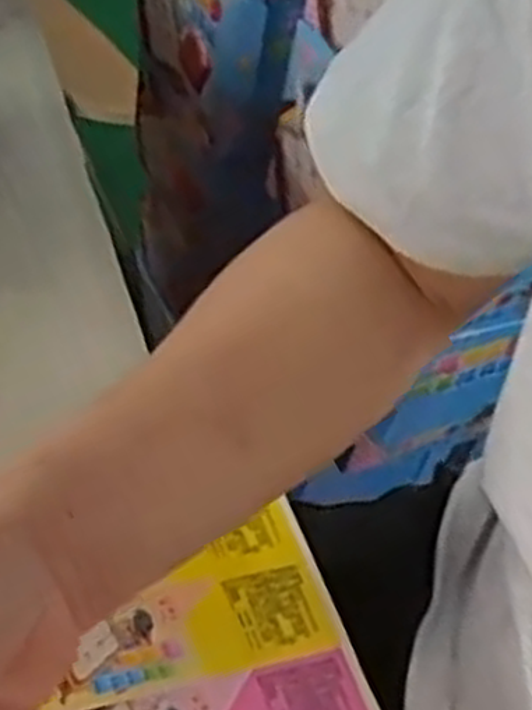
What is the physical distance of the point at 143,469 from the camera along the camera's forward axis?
29.6 cm

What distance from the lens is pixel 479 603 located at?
39.9 cm

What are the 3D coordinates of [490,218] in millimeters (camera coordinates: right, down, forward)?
(71, -43, 343)

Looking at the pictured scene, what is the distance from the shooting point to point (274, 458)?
0.342 metres

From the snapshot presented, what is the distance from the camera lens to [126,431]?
0.296 meters

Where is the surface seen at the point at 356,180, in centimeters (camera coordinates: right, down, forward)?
(3.1, -6.1, 36.8)

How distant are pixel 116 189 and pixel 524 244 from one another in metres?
1.417

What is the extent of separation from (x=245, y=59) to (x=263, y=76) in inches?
0.68

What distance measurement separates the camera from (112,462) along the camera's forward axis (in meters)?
0.288

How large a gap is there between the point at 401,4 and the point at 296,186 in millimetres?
352

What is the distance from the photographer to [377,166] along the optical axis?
0.358 meters

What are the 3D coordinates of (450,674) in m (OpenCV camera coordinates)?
(0.068, 0.120, 0.379)

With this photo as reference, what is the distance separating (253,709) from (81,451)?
0.134 meters

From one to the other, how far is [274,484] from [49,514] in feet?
0.326

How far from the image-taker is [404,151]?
344 millimetres

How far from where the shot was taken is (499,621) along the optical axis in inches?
15.29

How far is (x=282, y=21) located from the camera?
0.699 meters

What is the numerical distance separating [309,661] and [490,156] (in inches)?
7.42
